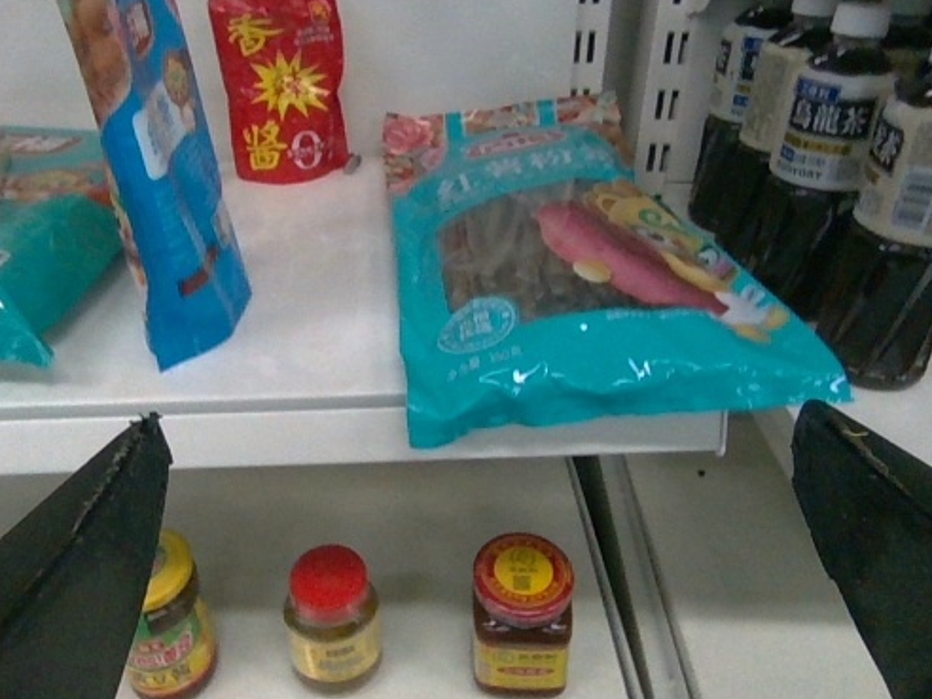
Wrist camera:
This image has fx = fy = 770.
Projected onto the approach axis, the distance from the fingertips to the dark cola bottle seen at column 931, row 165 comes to 29.4 cm.
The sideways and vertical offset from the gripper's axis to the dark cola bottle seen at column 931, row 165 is 26.9 cm to the right and 7.8 cm down.
